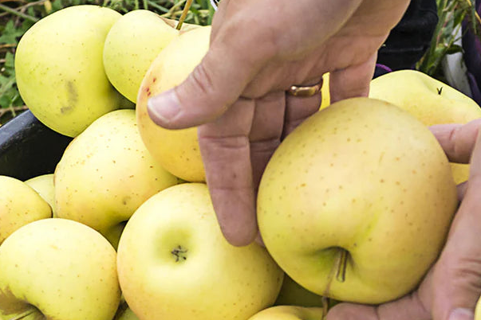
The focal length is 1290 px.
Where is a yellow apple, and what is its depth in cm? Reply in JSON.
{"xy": [357, 201], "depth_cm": 49.8}
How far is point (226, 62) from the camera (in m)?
0.502
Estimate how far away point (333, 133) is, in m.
0.510
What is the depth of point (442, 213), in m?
0.508
